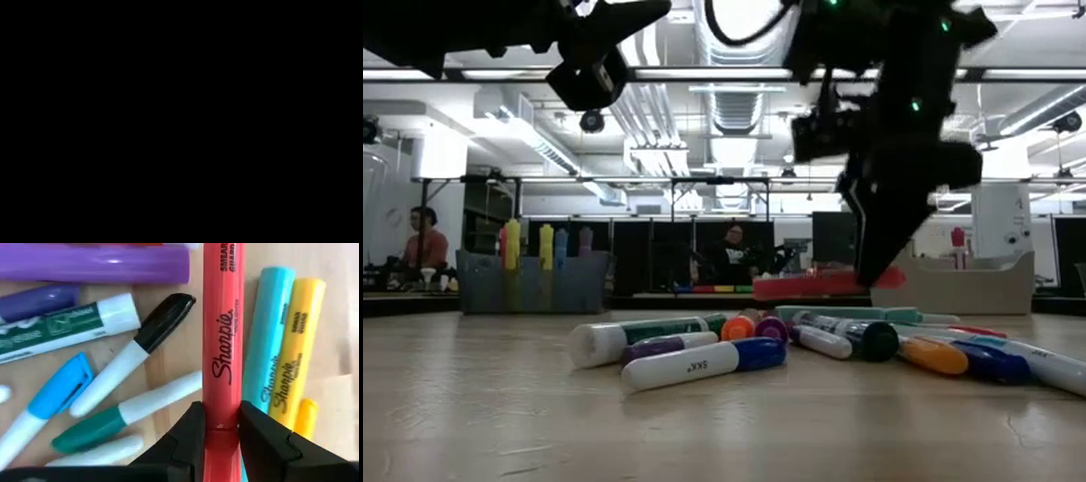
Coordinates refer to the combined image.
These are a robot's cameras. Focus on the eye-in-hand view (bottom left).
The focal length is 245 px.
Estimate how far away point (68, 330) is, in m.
0.113
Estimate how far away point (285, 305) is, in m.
0.130
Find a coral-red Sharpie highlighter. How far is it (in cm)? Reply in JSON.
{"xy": [223, 352], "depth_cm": 9.6}
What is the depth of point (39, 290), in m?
0.113
